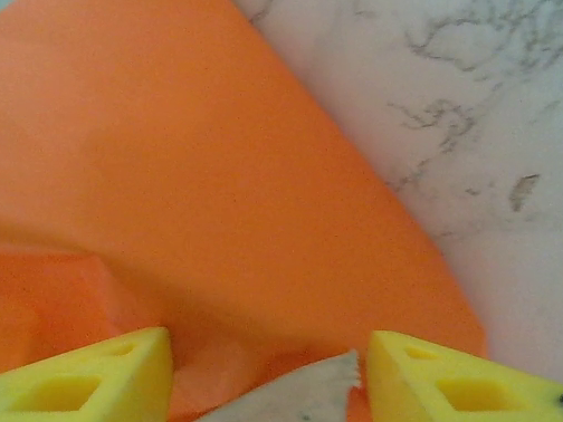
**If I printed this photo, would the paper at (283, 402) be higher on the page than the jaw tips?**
no

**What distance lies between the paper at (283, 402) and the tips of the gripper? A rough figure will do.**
19 mm

